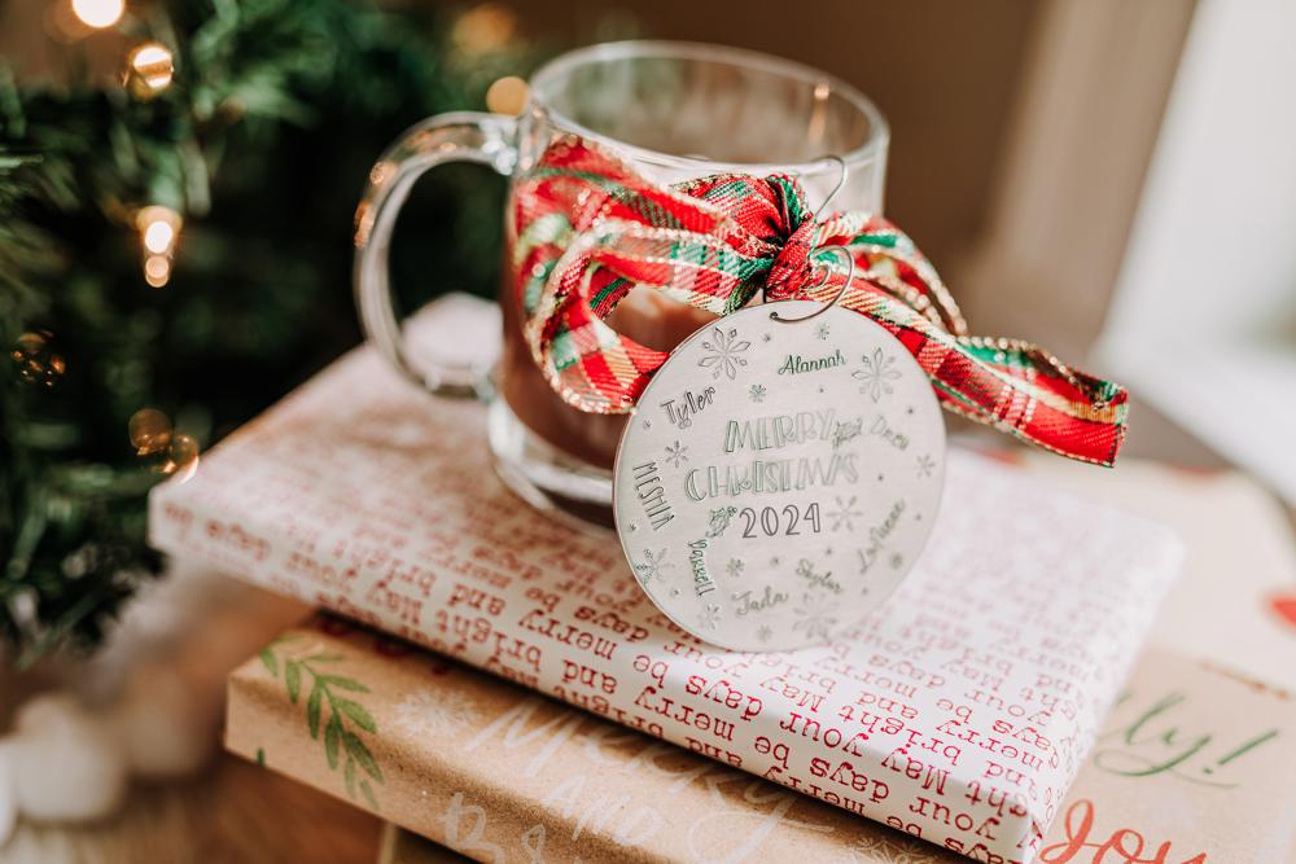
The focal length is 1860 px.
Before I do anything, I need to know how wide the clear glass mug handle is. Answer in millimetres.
39 millimetres
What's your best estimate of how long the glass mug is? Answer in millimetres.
124 millimetres
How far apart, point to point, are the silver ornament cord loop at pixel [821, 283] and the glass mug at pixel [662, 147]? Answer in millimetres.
106 millimetres
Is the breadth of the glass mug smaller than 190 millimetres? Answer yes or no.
Yes
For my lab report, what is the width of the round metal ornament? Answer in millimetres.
80 millimetres
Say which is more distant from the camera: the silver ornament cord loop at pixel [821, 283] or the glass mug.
The glass mug
